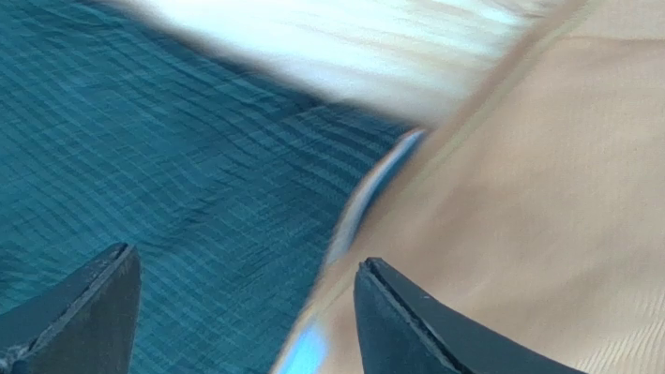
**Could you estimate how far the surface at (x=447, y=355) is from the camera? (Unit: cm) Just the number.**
8.5

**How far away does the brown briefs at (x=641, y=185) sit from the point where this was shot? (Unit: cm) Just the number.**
20.1

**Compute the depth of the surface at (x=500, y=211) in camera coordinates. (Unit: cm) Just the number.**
20.9

